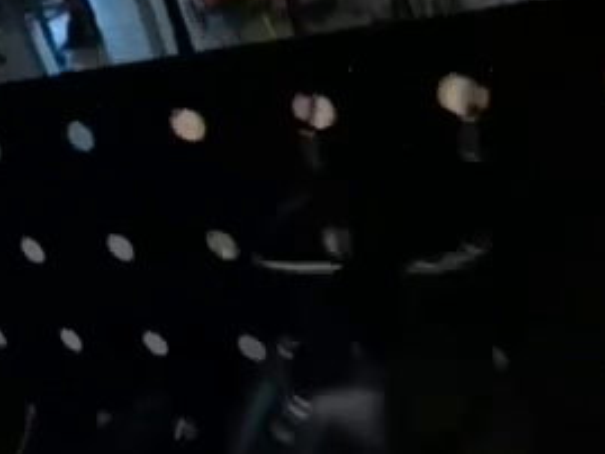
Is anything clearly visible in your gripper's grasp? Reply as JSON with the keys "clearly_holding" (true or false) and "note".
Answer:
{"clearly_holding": false, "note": "The view is too dark to make out the gripper or anything it might be touching."}
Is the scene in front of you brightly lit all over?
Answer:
No, it's mostly dark.
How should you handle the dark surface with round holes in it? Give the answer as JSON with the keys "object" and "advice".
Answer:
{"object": "dark surface with round holes", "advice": "Approach slowly and avoid catching a fingertip in the holes."}
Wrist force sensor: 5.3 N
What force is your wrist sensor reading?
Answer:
5.3 N
Camera-to-panel @ 120,230 range? Report lengths in inches. No need to be exact.
Answer:
8
